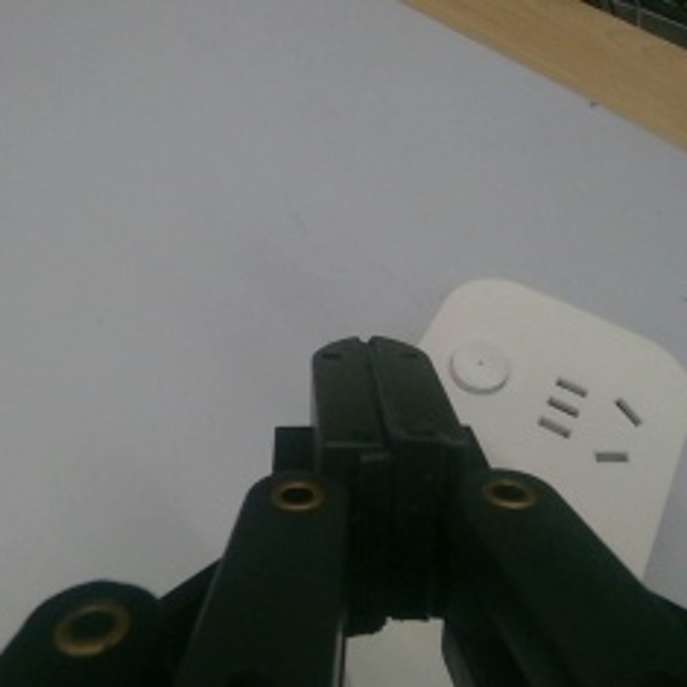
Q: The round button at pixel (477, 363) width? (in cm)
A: 1.4 cm.
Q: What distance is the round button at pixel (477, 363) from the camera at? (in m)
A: 0.158 m.
